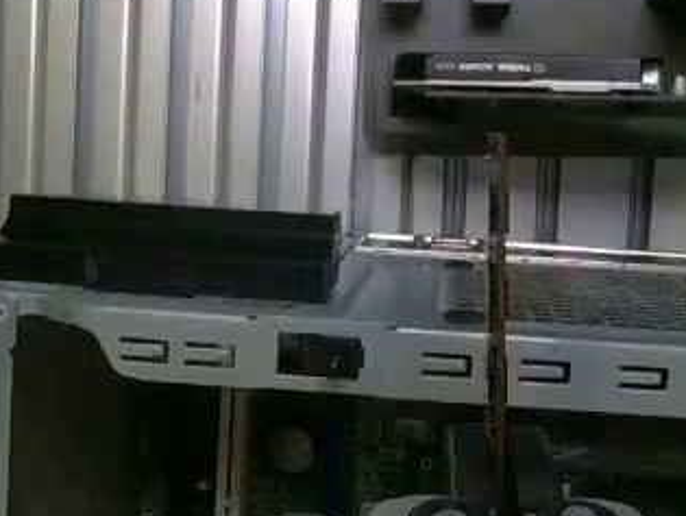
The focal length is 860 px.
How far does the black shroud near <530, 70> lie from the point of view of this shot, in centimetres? approximately 27.0 cm
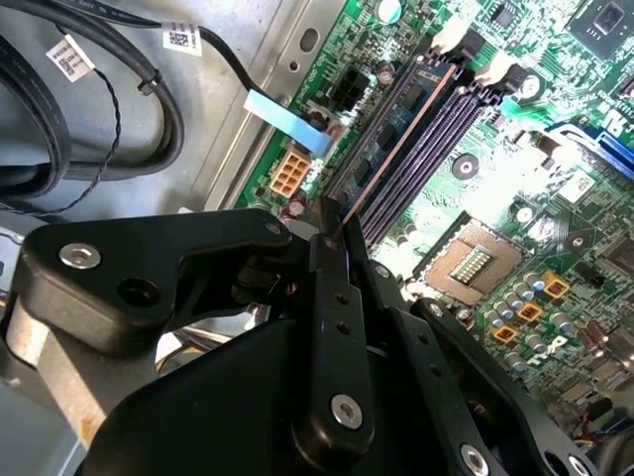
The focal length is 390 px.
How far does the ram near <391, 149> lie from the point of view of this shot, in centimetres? approximately 15.3 cm
